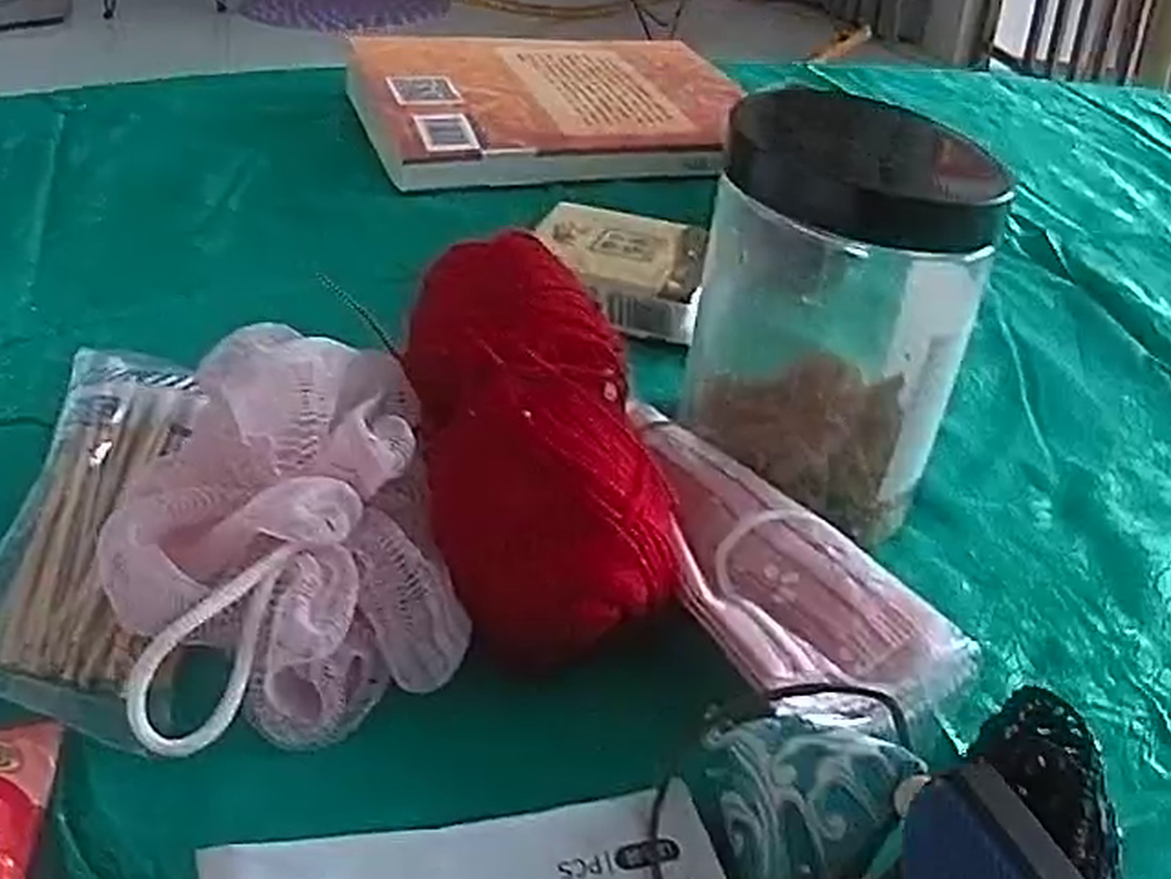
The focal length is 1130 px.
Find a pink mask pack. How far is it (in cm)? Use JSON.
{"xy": [809, 592], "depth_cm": 27.2}
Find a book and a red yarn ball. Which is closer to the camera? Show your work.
Book: pixel (544, 107), depth: about 54.7 cm
Red yarn ball: pixel (544, 473), depth: about 26.5 cm
Depths: 26.5 < 54.7
Answer: red yarn ball
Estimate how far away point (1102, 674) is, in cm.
28.7
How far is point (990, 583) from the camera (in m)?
0.317
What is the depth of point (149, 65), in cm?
216.3
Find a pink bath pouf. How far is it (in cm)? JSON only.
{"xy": [288, 546], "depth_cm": 25.2}
